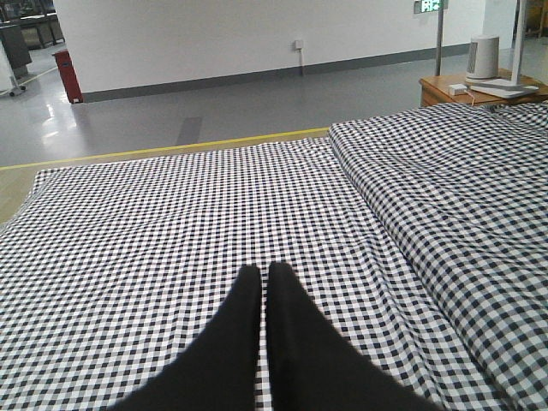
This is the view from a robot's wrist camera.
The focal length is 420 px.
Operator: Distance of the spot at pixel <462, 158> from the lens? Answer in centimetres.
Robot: About 103.0 cm from the camera.
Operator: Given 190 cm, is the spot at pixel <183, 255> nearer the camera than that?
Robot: Yep.
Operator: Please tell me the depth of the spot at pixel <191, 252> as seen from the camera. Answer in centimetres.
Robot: Roughly 92.9 cm from the viewpoint.
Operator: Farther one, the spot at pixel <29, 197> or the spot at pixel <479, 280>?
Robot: My answer is the spot at pixel <29, 197>.
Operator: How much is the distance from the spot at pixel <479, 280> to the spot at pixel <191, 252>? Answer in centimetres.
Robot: 56.3 cm or so.
